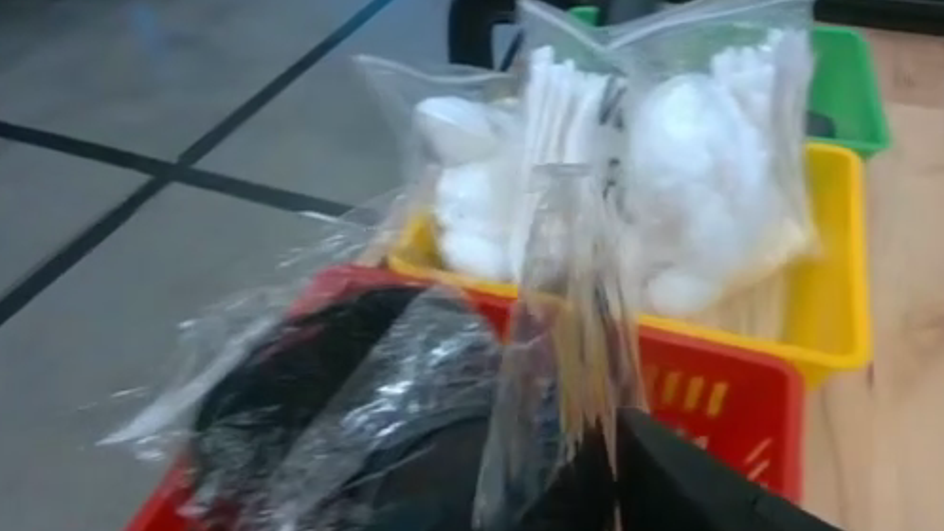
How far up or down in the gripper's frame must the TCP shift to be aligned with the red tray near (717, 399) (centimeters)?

down 2.8cm

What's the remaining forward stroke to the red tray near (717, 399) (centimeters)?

7.1cm

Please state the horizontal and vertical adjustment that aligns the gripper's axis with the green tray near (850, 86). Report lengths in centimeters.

right 14.6cm / up 6.5cm

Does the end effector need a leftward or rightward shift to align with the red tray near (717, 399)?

right

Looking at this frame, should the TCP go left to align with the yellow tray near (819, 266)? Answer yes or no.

no

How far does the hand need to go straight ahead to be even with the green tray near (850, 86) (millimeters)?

216mm

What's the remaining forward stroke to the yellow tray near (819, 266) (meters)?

0.118m

